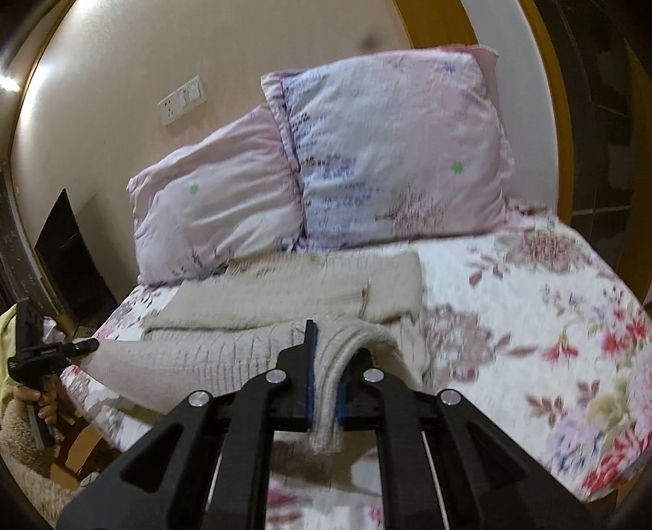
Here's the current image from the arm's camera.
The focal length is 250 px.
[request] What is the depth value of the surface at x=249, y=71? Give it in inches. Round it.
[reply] 17
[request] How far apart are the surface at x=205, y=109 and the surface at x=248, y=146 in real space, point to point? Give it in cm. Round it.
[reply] 22
